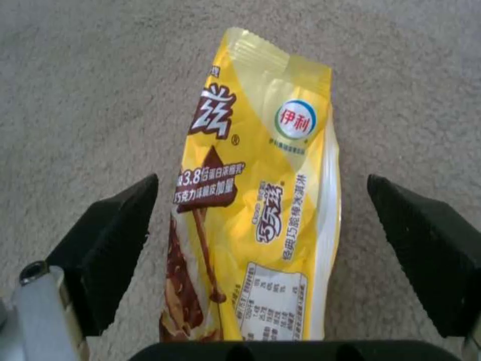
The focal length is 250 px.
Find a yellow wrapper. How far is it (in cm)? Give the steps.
Location: (256, 218)
Edge pixels: (177, 181), (339, 198)
Apparent size = √((339 − 177)² + (198 − 181)²) = 163 px
True size ≈ 8.1 cm
Depth = focal length × true size / apparent size = 250 × 8.1 / 163 = 12.4 cm
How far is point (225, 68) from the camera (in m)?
0.118
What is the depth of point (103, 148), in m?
0.169
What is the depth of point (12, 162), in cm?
17.5
